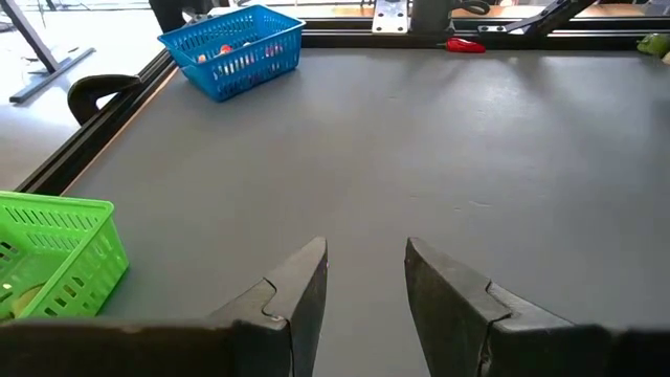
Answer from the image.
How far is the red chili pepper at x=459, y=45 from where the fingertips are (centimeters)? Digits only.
44.4

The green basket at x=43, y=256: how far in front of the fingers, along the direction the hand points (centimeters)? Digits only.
13.2

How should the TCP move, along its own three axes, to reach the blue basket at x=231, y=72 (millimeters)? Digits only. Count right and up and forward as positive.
-136, 52, 322

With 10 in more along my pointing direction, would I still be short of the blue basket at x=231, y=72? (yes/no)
yes

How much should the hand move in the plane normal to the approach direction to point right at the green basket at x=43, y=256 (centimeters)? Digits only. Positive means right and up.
-24.1, -8.1

